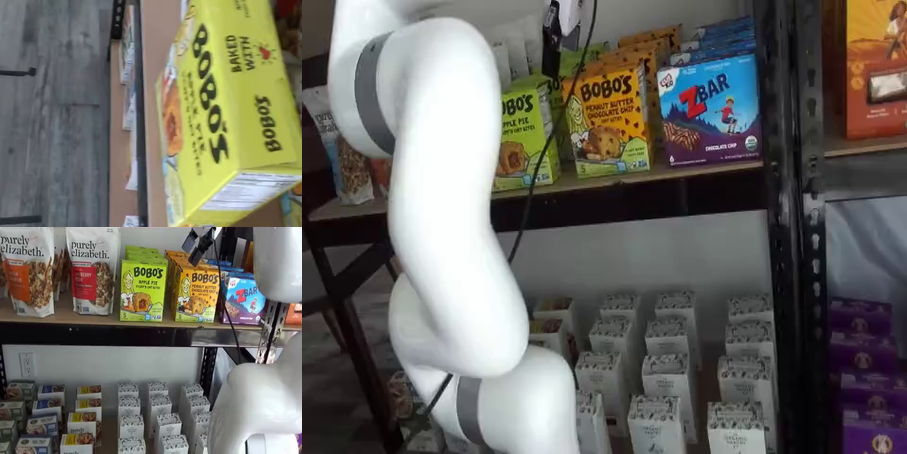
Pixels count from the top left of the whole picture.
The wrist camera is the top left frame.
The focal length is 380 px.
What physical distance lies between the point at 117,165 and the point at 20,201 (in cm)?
27.4

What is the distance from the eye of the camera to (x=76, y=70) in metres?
1.286

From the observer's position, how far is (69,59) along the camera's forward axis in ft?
4.289

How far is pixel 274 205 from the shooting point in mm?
364

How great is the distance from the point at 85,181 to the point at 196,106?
0.877 m

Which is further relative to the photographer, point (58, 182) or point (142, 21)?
point (58, 182)

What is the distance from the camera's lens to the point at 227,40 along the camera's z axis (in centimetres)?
25.3

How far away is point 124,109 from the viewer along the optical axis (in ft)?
3.685

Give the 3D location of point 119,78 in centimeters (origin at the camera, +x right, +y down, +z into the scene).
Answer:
(-9.7, -10.9, 121.5)

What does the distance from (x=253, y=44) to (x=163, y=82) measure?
5.03 inches

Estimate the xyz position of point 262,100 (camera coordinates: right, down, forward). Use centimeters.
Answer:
(6.8, -0.8, 23.1)

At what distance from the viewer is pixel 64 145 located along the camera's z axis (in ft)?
3.760

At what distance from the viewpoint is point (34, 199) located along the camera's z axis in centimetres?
105.4

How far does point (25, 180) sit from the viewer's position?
1.078 meters

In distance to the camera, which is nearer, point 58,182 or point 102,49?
point 58,182

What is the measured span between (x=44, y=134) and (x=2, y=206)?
0.230 m

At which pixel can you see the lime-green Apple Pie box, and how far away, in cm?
(227, 107), 22.9 cm

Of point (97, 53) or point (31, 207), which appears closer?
point (31, 207)
